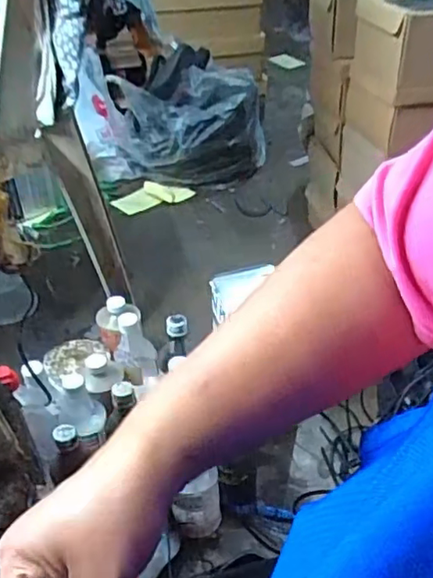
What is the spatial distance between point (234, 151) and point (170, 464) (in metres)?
1.405

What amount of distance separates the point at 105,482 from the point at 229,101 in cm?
143.3

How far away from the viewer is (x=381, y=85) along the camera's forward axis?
1.025m

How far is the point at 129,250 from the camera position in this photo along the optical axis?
1.387 meters

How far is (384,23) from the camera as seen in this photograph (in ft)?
3.253

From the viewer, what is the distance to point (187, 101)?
62.31 inches

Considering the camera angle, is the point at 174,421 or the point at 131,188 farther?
the point at 131,188

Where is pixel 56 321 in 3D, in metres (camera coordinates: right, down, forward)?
(-0.310, 0.072, 1.176)

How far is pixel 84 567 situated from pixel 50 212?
132.6cm

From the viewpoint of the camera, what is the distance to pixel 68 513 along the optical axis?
26.8cm

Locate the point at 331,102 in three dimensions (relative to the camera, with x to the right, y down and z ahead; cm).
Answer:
(23.4, -36.2, 126.7)

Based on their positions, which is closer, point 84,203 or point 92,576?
point 92,576

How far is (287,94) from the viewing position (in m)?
2.561

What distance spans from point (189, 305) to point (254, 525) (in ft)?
1.965

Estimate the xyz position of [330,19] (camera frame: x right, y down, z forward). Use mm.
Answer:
(209, -471, 1168)

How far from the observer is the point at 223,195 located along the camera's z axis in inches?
62.87

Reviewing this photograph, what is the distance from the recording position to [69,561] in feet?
0.850

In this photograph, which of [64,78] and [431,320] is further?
[64,78]

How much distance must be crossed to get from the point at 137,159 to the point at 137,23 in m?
0.680

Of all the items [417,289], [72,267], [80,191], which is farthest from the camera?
[72,267]

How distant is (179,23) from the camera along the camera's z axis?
1823 millimetres

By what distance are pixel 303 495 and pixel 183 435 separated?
24.53 inches

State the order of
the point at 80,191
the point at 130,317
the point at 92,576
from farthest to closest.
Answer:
the point at 80,191, the point at 130,317, the point at 92,576
